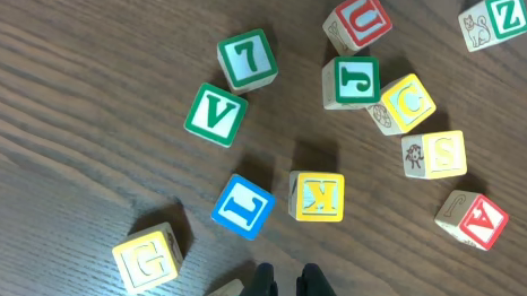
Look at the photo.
Tell me if the block near <357, 23> is wider than 5 centimetres.
Options: Yes | No
Answer: No
What's the minimum gripper opening that fits around the green-framed cube near <248, 62>?
Options: 3.1 centimetres | 6.3 centimetres
Answer: 3.1 centimetres
Confirm or deny: the blue-framed cube near <244, 205> is wider than 2 centimetres.
Options: Yes | No
Answer: Yes
